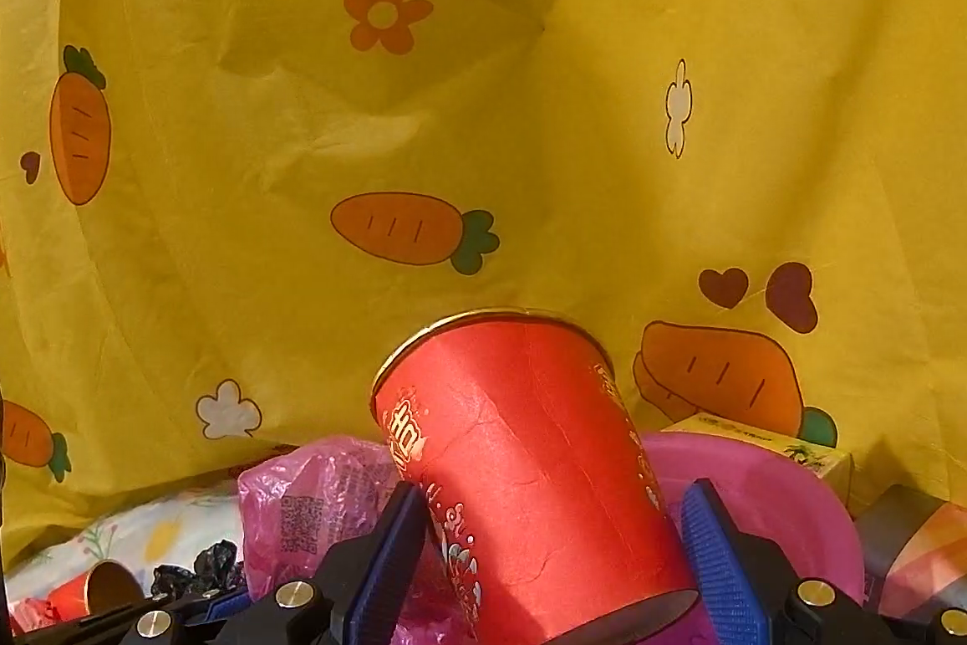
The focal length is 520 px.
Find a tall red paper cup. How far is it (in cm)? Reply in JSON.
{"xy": [502, 411], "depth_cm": 11.7}
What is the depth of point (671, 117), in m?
0.337
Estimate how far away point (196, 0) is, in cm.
34.3
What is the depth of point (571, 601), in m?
0.091
